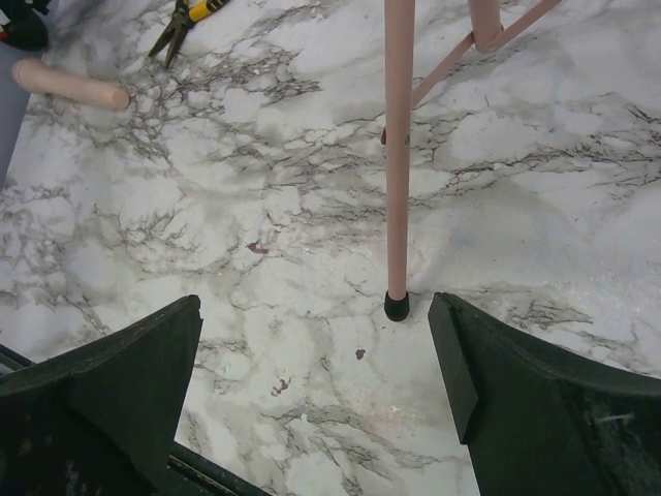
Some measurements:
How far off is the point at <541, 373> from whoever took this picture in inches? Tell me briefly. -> Depth: 3.0 inches.
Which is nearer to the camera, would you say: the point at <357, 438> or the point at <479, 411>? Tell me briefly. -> The point at <479, 411>, by the look of it.
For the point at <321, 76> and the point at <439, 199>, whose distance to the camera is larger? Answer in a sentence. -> That would be the point at <321, 76>.
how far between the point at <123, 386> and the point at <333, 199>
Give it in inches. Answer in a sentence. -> My estimate is 11.6 inches.
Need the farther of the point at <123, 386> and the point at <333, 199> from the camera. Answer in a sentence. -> I think the point at <333, 199>.
